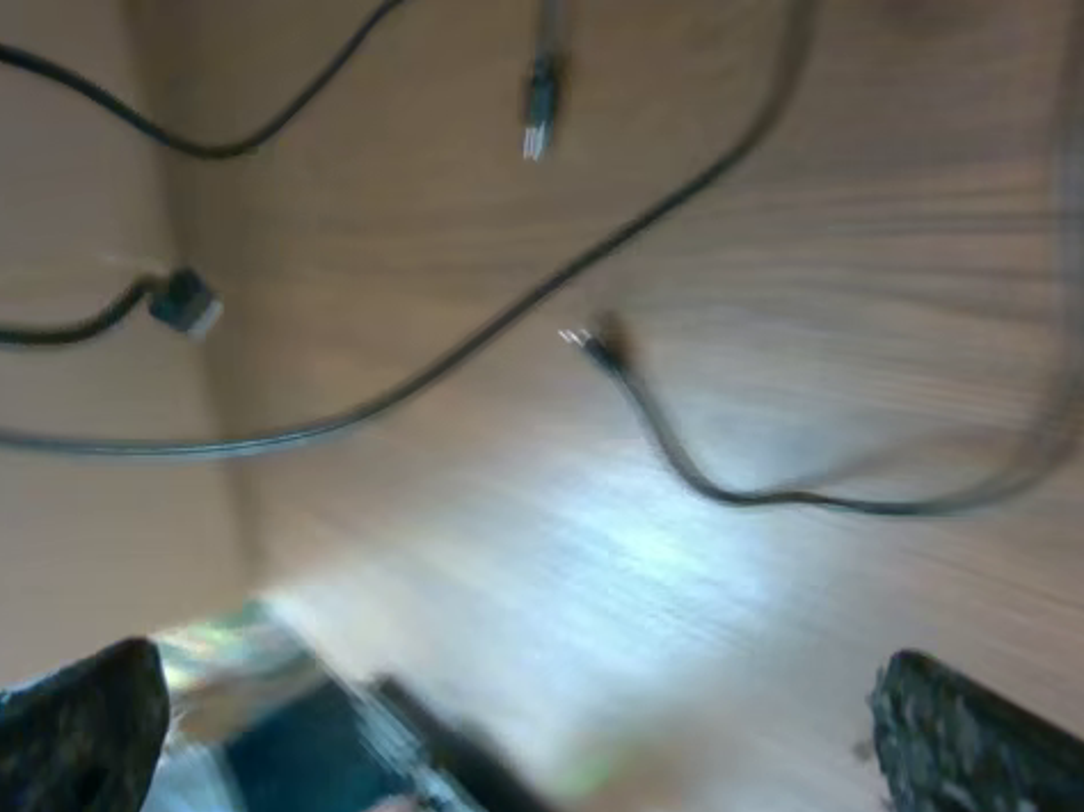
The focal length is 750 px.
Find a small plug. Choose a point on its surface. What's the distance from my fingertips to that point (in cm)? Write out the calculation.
Where the fingertips would meet: at (527, 682), depth ≈ 9.5 cm
Small plug: at (543, 90), depth ≈ 28.7 cm
Ahead = object depth - fingertip depth = 28.7 - 9.5 = 19.2 cm
Right of the fingertips ≈ 0.6 cm
Down from the fingertips ≈ -15.8 cm
Distance = √(ahead² + right² + down²) = √(19.2² + 0.6² + (-15.8)²) = 24.9 cm
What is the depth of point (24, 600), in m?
0.73
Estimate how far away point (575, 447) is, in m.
0.33
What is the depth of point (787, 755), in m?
0.28
